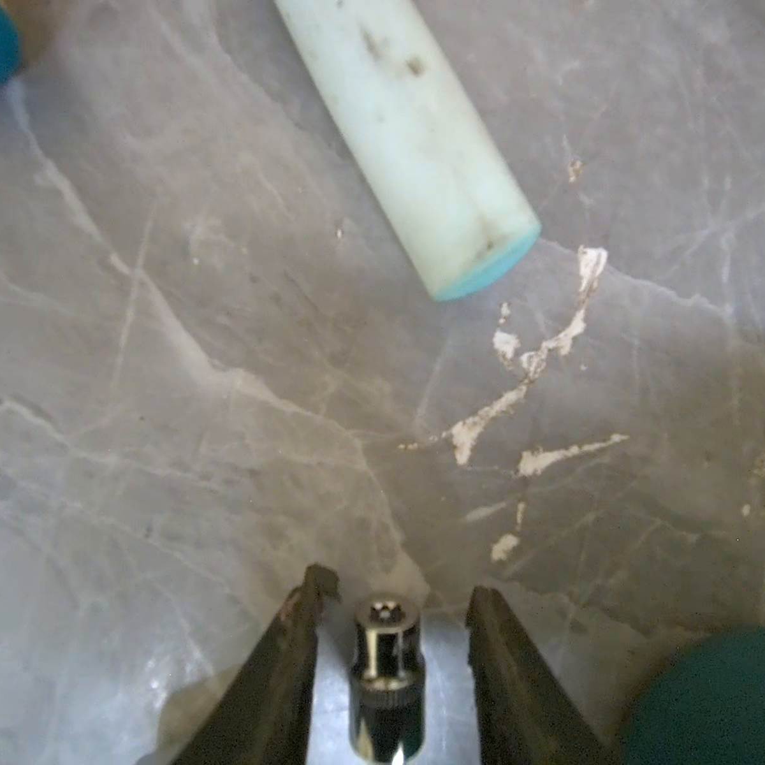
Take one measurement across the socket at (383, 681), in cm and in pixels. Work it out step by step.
Physical size: about 1.6 cm
Endpoints: (348, 681), (425, 681)
Apparent size = 425 - 348 = 77 px
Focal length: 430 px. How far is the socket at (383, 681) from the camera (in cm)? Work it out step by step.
Depth = focal length * physical size / apparent size = 430 * 1.6 / 77 = 8.9 cm
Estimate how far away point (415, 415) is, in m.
0.10
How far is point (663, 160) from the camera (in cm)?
10.8
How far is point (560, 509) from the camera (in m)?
0.10
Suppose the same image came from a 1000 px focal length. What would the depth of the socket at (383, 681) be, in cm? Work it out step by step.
Depth = focal length * physical size / apparent size = 1000 * 1.6 / 77 = 20.8 cm
